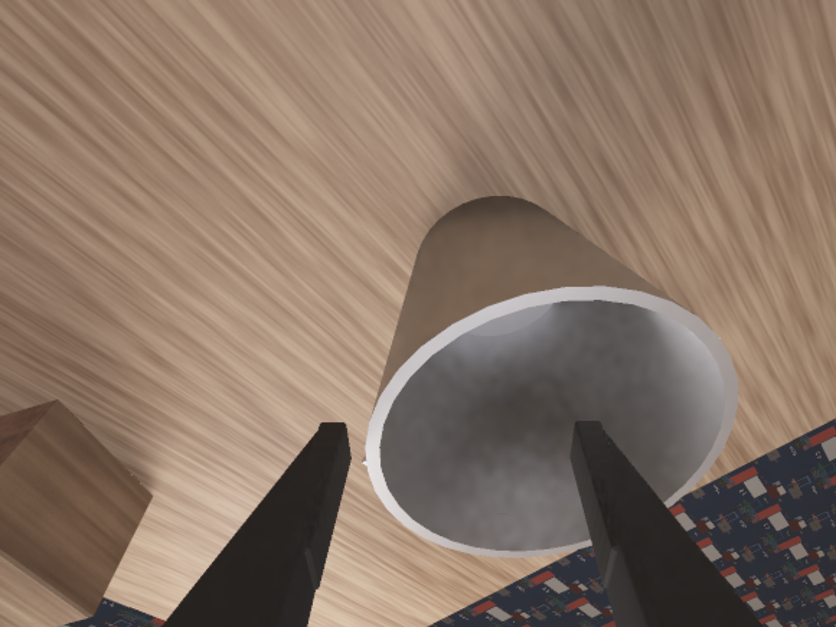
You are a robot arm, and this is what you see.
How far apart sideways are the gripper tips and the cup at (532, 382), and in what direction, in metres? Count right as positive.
0.026

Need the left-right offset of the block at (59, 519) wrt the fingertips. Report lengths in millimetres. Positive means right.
-148

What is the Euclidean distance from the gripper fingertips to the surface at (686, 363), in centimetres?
5.9

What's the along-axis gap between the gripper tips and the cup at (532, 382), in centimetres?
5.9

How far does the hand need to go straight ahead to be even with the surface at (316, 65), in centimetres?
7.9

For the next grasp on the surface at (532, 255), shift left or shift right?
right

